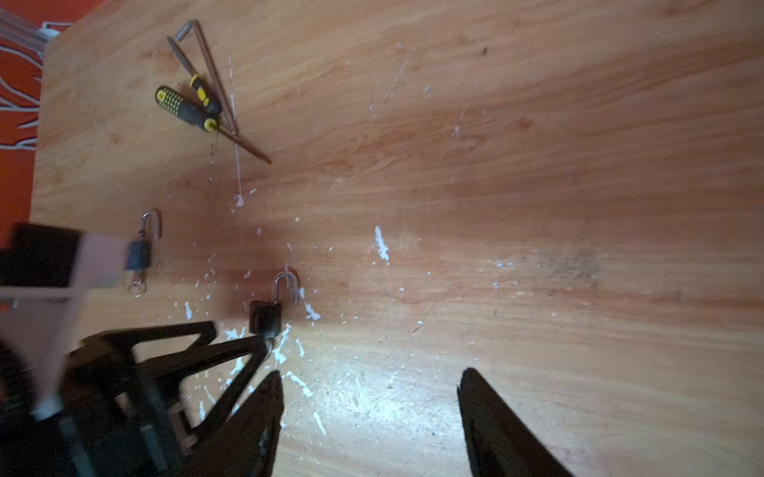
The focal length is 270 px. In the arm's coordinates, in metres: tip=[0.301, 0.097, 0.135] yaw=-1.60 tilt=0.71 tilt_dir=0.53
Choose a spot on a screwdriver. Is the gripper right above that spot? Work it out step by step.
Screwdriver: at (181, 106)
Going straight down, the gripper lands at: (436, 318)
Error right in the picture ≈ -0.283 m
Error up in the picture ≈ 0.210 m
Picture right, in the arm's axes = (cos(yaw), sin(yaw)) = (cos(-1.60), sin(-1.60)) = (-0.029, -1.000)
Picture up, in the arm's axes = (-sin(yaw), cos(yaw)) = (1.000, -0.029)
Move = error right × picture right + error up × picture up = -0.283 × (-0.029, -1.000) + 0.210 × (1.000, -0.029) = (0.218, 0.277) m
New position = tip + move = (0.301, 0.097) + (0.218, 0.277) = (0.519, 0.374) m
Distance to move = √(0.218² + 0.277²) = 0.352 m
Lined up (within 0.02 m)? 0.352 ≥ 0.02, so no
